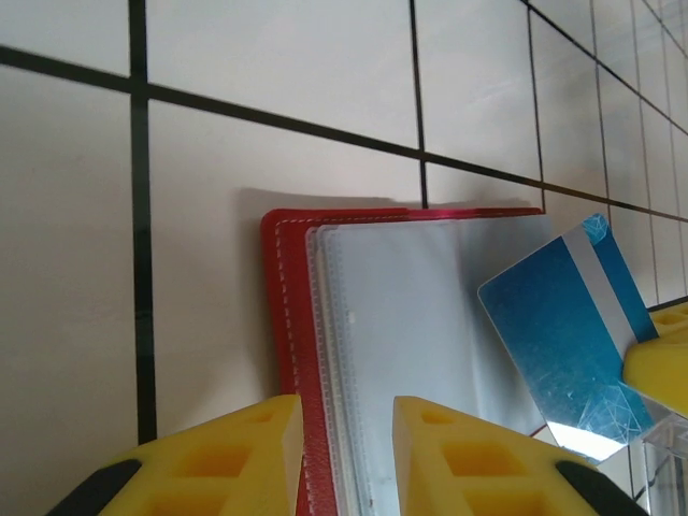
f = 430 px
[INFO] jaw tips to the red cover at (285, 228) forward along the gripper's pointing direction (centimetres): 3
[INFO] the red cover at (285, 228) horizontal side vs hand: left
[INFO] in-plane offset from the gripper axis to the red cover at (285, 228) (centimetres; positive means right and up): (-2, 3)
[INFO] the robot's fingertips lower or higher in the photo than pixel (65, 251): lower
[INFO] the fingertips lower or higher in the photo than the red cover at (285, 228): lower
